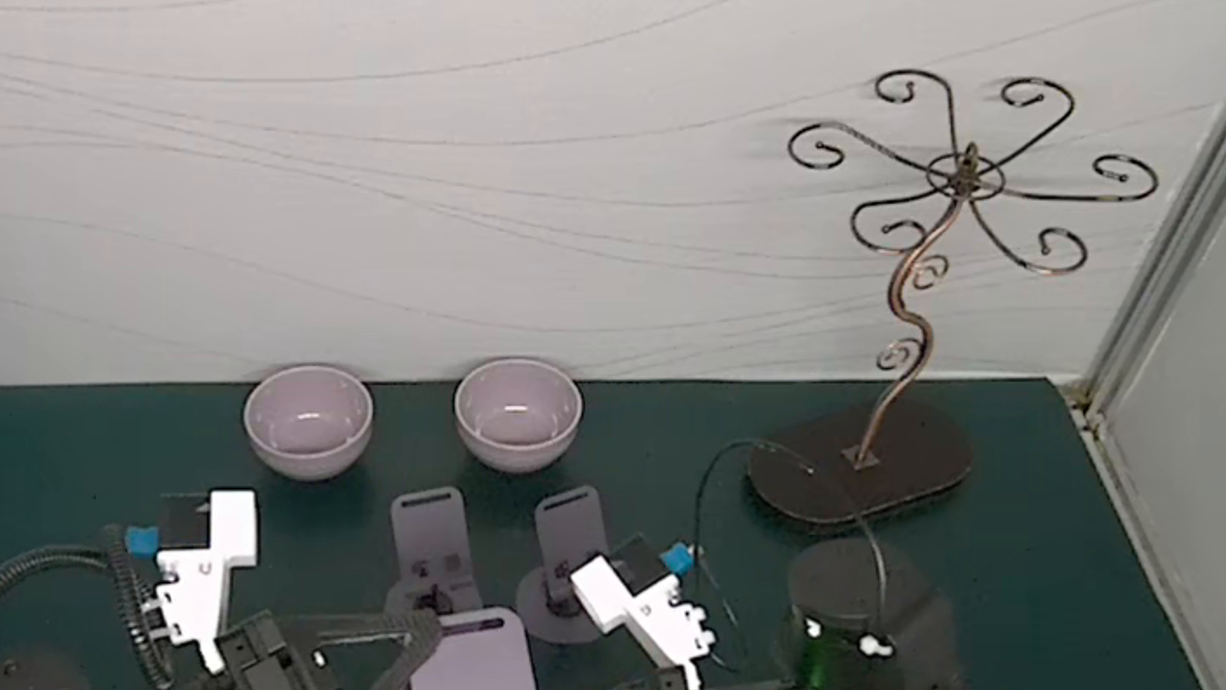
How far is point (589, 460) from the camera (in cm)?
117.1
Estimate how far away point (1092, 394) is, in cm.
126.1
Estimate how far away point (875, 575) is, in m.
0.58
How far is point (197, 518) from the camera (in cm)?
60.4
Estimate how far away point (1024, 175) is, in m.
0.95
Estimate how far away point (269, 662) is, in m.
0.56
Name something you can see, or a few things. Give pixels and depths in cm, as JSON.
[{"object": "brown metal jewelry stand", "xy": [835, 469], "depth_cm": 116.5}]
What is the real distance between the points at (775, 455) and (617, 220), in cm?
26.1
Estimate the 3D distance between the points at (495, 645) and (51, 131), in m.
0.66
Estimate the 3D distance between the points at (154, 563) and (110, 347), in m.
0.68
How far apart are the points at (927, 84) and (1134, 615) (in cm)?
48.9
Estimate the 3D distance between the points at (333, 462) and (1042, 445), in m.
0.67
